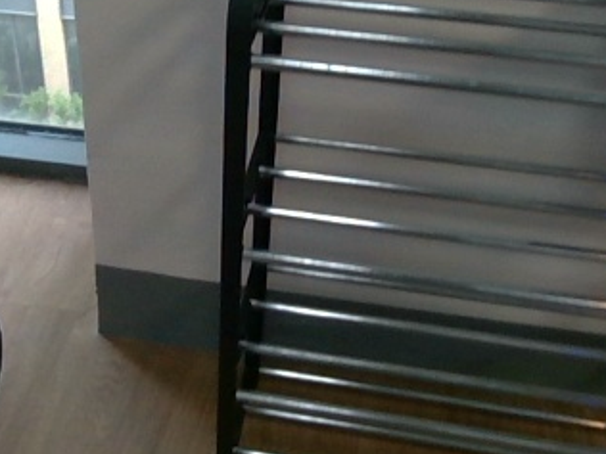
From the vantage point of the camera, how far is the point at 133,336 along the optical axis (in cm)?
84.2

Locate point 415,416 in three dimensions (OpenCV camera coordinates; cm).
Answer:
(11.1, 19.0, 80.1)

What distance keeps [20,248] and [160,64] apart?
480mm

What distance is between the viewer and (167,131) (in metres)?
0.657

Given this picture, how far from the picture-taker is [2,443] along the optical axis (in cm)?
73.5

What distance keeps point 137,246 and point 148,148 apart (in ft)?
0.411

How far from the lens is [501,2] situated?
21.13 inches

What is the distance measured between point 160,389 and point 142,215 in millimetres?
190

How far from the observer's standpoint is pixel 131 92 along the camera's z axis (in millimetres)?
634

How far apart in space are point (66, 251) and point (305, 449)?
1.381ft

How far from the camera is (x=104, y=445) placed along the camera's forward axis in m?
0.741

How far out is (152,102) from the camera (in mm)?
638

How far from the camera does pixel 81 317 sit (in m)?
0.877

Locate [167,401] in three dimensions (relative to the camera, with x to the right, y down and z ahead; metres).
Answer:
(-0.138, 0.177, 0.785)

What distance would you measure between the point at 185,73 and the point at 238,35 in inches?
8.68

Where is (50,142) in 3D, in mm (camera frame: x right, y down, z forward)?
(-396, -132, 1169)

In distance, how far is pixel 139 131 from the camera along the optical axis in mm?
662
